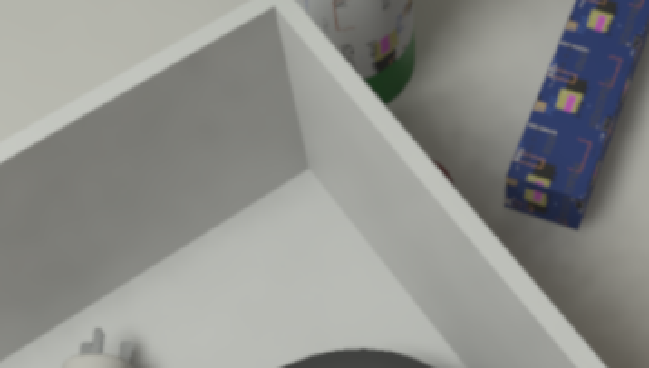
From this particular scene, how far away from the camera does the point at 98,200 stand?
0.69 m

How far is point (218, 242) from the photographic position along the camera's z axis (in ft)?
2.55

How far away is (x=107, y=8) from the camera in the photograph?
87.1 centimetres

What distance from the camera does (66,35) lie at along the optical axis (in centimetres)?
86.3

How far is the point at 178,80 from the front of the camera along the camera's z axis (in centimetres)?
64.9

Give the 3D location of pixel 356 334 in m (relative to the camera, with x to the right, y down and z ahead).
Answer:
(0.019, 0.086, 0.739)

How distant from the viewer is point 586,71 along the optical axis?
0.76m

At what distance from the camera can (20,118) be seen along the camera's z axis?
0.83 m

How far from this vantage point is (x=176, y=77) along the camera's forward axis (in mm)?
646

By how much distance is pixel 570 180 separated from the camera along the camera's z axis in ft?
2.39
